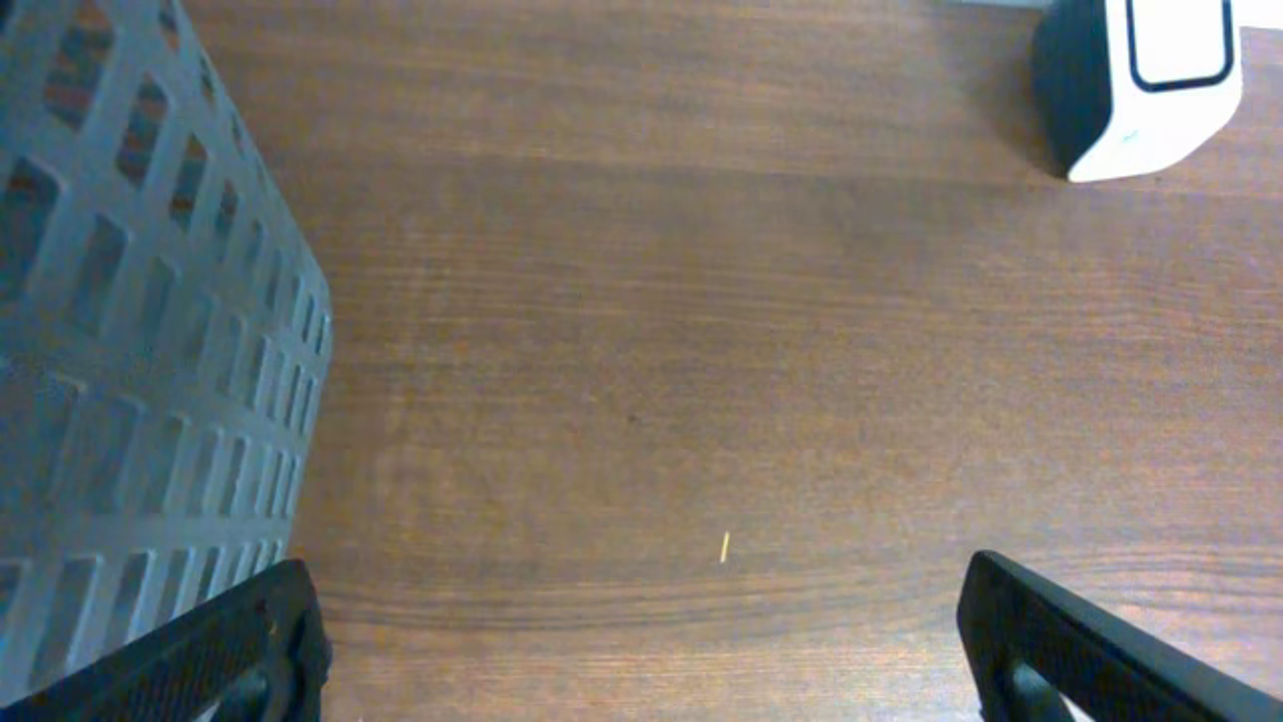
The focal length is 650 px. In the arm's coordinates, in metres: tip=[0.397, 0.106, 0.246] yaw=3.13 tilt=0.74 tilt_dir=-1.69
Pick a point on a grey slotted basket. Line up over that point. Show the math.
Grey slotted basket: pixel (167, 341)
Spot straight below the gripper: (593, 562)
Error right in the image ≈ -0.131 m
Error up in the image ≈ 0.063 m
Image right, in the arm's axes = (cos(yaw), sin(yaw)) = (cos(3.13), sin(3.13)) = (-1.000, 0.012)
Image up, in the arm's axes = (-sin(yaw), cos(yaw)) = (-0.012, -1.000)
Move = error right · image right + error up · image up = -0.131 · (-1.000, 0.012) + 0.063 · (-0.012, -1.000) = (0.130, -0.065) m
Target = tip + move = (0.397, 0.106) + (0.130, -0.065) = (0.527, 0.041) m
Length of the move = √(0.130² + (-0.065)²) = 0.145 m
Lined up already (within 0.02 m)? 0.145 ≥ 0.02, so no
